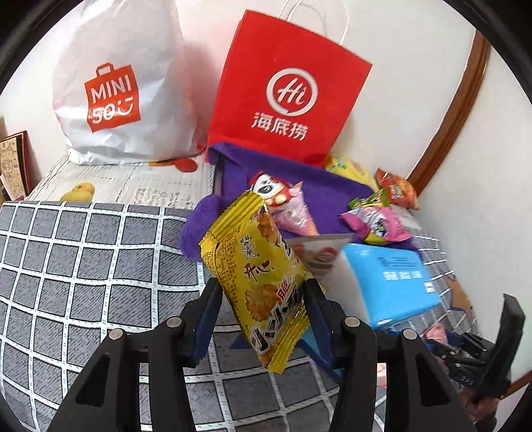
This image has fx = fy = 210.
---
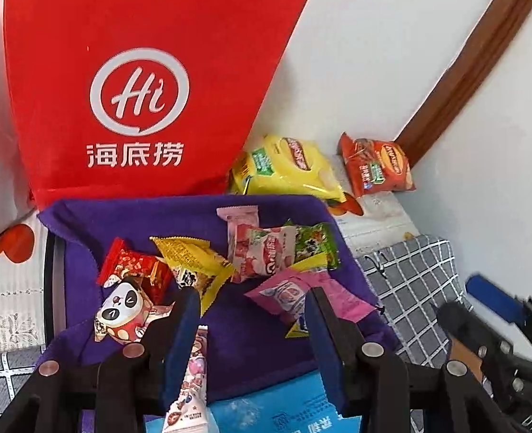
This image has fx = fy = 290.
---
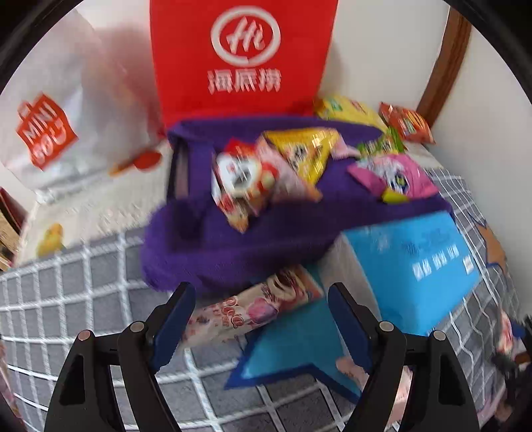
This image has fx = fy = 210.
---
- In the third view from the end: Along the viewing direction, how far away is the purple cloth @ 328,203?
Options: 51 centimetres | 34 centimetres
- 34 centimetres
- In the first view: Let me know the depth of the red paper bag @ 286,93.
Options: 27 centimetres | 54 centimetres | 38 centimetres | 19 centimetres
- 27 centimetres
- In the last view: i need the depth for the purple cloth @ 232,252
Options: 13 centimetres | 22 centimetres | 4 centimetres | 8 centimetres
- 13 centimetres
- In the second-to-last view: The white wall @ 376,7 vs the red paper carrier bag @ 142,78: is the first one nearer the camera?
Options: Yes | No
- No
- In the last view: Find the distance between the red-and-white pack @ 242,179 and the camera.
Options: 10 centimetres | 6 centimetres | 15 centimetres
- 15 centimetres
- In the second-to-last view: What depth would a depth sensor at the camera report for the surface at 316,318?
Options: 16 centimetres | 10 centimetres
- 10 centimetres
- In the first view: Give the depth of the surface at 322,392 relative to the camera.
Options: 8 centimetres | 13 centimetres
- 13 centimetres
